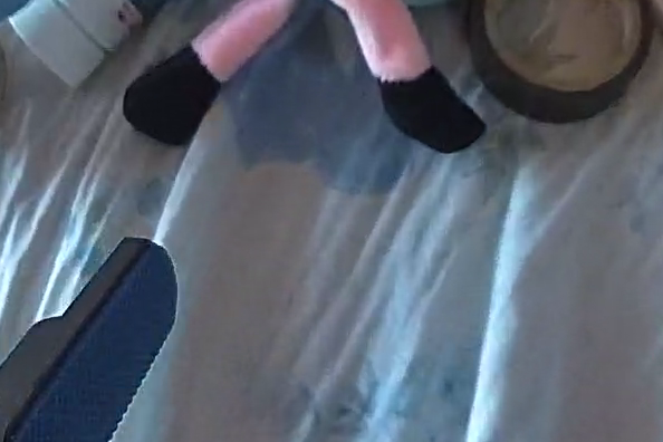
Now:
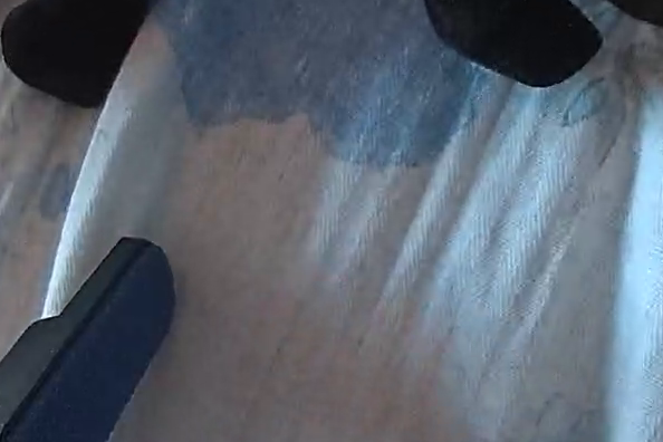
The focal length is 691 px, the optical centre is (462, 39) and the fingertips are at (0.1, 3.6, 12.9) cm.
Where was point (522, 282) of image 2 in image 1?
[431, 269]
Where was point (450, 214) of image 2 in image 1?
[394, 225]
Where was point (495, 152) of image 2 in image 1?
[423, 189]
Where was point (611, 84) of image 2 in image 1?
[496, 153]
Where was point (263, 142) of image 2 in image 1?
[286, 175]
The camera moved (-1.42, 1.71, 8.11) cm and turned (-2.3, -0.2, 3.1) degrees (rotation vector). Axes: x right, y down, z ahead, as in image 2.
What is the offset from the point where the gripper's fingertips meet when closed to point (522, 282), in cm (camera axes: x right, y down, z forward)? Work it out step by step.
Same point in image 1: (431, 269)
Lens distortion: small
Without the rotation = (431, 269) rotated by (2.3, 0.2, -3.1) degrees = (445, 240)
Parallax in x = 445 - 522 = -77 px
Pixels from centre = 445 - 462 = -17 px
Depth = (focal length · move right - pixels from centre · move ahead) / parallax = (691 · (-1.42) - (-17) · 8.11) / (-77) = (-981.22 - (-137.87)) / (-77) = -843.35 / (-77) = 11.0 cm
Right of the camera ≈ 1.0 cm
Down from the camera ≈ 4.0 cm
Offset = (right, down, depth) - fingertips = (1.0, 4.0, 11.0) - (0.1, 3.6, 12.9) = (0.9, 0.4, -1.9) cm
Between the fingers? yes
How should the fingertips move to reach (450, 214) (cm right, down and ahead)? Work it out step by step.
Same point in image 1: (394, 225)
Lens distortion: small
Without the rotation = (394, 225) rotated by (2.3, 0.2, -3.1) degrees = (406, 199)
Parallax in x = 406 - 450 = -44 px
Pixels from centre = 406 - 462 = -56 px
Depth = (focal length · move right - pixels from centre · move ahead) / parallax = (691 · (-1.42) - (-56) · 8.11) / (-44) = (-981.22 - (-454.16)) / (-44) = -527.06 / (-44) = 12.0 cm
Right of the camera = (x - centre x) · depth / focal length = (450 - 462) · 12.0 / 691 = -0.2 cm
Down from the camera = (y - centre y) · depth / focal length = (214 - 39) · 12.0 / 691 = 3.0 cm
Offset = (right, down, depth) - fingertips = (-0.2, 3.0, 12.0) - (0.1, 3.6, 12.9) = (-0.3, -0.6, -0.9) cm
Between the fingers? yes
